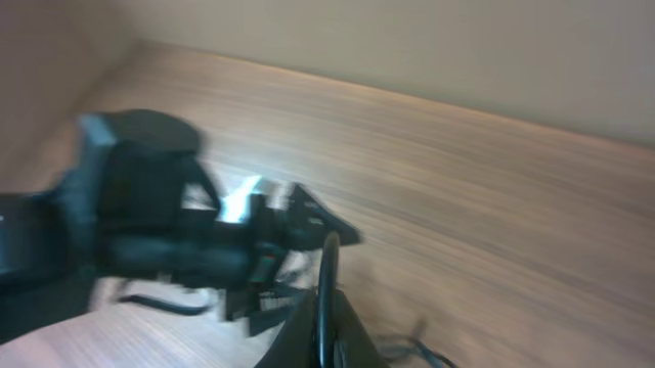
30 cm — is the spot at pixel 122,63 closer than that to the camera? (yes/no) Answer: no
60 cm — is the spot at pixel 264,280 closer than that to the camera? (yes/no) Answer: yes
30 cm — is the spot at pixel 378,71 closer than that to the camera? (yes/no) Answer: no
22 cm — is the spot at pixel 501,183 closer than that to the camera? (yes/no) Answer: no
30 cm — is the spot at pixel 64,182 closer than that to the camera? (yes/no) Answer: yes
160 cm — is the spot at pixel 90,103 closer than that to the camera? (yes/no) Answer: yes
